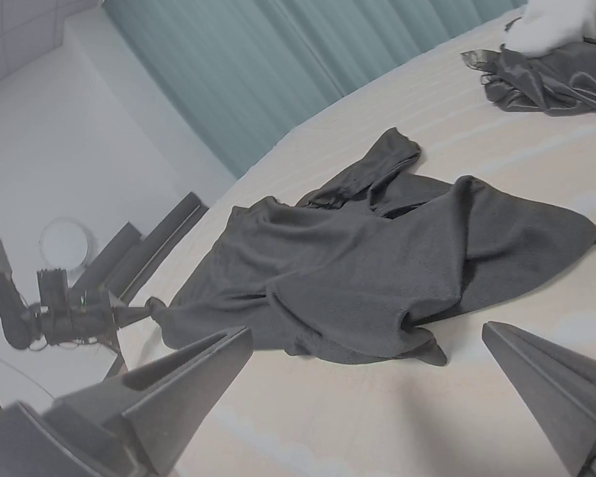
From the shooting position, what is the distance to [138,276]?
81.38 inches

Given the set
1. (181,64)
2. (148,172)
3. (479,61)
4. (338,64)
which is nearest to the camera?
(479,61)

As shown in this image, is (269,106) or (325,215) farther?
(269,106)

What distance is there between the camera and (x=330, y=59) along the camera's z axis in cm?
138.2

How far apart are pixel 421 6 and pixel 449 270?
5.131ft

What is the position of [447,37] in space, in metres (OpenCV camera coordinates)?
(0.774, -1.108, 0.940)

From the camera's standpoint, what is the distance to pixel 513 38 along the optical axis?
16.5 centimetres

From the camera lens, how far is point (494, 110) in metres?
0.210

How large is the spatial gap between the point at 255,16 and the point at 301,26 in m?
0.364

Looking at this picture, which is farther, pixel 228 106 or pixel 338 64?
pixel 228 106

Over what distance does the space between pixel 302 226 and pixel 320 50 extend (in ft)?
5.163

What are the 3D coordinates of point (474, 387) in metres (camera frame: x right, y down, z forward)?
(0.077, 0.074, 0.091)

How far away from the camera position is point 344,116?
764 mm

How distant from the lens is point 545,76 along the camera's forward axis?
0.431ft

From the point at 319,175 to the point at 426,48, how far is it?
130.9cm

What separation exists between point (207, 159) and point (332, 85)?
1646 millimetres

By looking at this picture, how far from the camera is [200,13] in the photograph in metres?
1.487

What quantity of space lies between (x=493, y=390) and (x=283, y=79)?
199.4 centimetres

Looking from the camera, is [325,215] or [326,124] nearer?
[325,215]

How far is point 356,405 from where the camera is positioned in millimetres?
130

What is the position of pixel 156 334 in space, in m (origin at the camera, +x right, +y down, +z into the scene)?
(-0.284, 0.190, 0.476)

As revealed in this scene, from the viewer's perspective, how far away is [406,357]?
0.124m

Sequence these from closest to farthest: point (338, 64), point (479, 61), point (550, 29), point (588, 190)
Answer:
1. point (588, 190)
2. point (550, 29)
3. point (479, 61)
4. point (338, 64)
